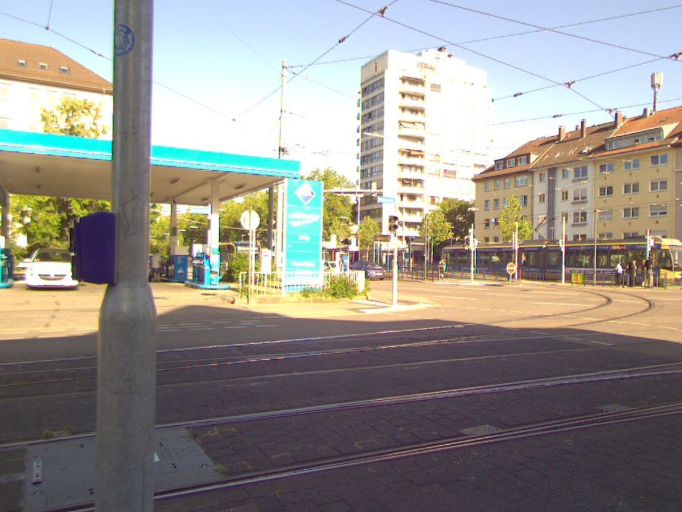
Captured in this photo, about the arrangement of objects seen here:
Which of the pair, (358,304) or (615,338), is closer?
(615,338)

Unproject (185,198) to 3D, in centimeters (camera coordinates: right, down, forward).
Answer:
(-976, -346, 3761)

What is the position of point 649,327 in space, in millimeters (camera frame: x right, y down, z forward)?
(6289, 1411, 11502)

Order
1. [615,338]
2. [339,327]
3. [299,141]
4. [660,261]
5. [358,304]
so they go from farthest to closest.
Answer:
[660,261] > [299,141] > [358,304] > [339,327] > [615,338]

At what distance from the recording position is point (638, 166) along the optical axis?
64.6m

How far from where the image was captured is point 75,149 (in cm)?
2083

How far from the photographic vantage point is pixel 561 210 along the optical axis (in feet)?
246

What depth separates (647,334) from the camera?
10419 millimetres

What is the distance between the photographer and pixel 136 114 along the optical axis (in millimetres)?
1700

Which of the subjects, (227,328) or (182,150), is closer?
(227,328)

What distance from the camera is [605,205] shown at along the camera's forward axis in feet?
226

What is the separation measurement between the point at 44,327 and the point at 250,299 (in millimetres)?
6702

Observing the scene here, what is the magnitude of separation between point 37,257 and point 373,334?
54.3ft

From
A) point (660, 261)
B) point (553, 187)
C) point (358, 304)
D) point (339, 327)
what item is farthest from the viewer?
point (553, 187)

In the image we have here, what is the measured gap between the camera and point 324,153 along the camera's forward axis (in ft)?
109

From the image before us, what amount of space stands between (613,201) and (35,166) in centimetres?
6234

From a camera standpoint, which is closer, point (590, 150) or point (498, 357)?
point (498, 357)

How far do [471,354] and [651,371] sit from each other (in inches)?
90.9

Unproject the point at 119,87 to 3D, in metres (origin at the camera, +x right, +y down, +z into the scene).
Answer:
(-0.59, -0.43, 1.60)

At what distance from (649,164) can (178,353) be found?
67.4 meters

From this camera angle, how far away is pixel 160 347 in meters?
8.85

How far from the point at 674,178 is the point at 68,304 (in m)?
62.6

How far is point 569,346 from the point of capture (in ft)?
29.5
